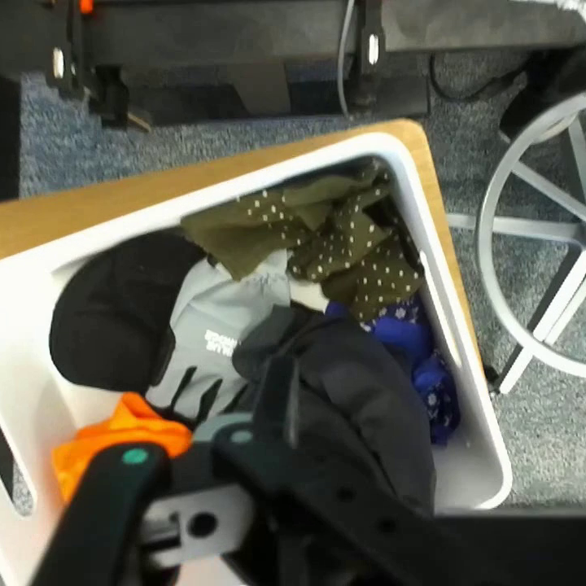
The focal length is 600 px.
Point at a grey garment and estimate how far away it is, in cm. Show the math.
Location: (364, 428)
Edges: (255, 327), (434, 469)
Size in pixels = sqrt((434 - 255)^2 + (469 - 327)^2) = 228 px
Real size: about 18.8 cm
Distance = focal length * real size / size in pixels = 600 * 18.8 / 228 = 49.5 cm
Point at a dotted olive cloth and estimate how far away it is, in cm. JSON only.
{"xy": [324, 216], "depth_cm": 48.7}
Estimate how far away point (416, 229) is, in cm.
43.5
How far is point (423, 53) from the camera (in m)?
0.475
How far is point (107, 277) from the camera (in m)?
0.527
